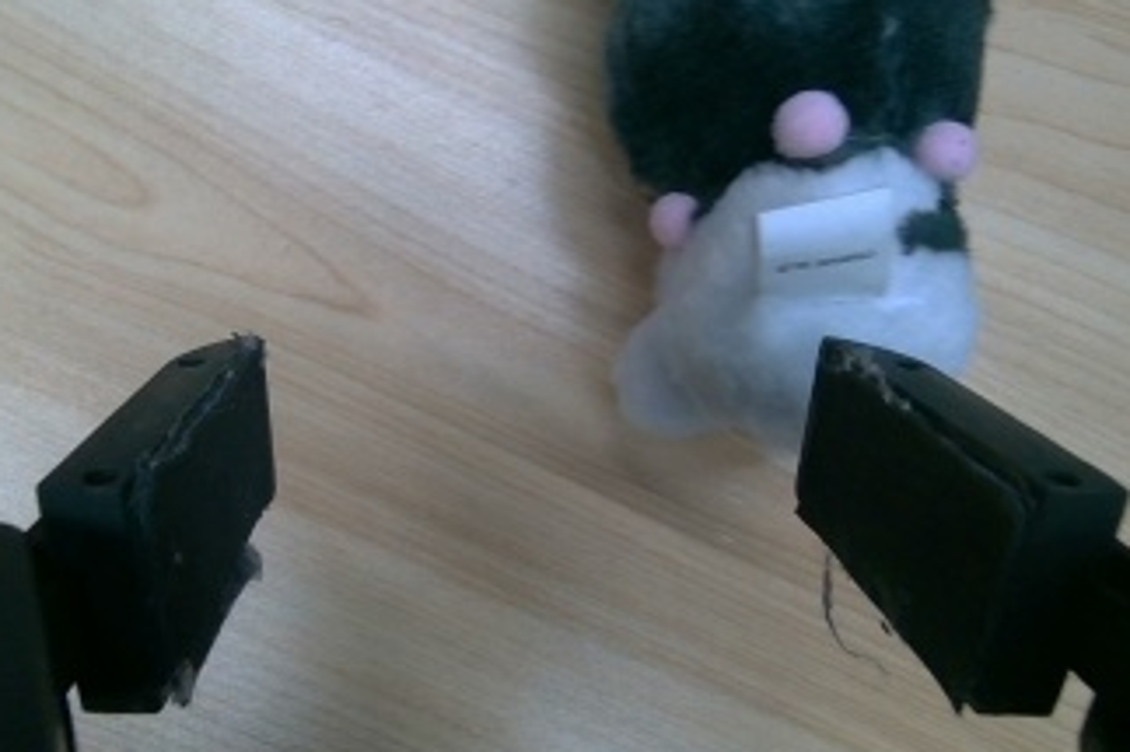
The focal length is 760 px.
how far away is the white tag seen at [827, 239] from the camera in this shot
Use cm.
10.1 cm
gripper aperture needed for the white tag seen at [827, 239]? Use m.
0.018 m
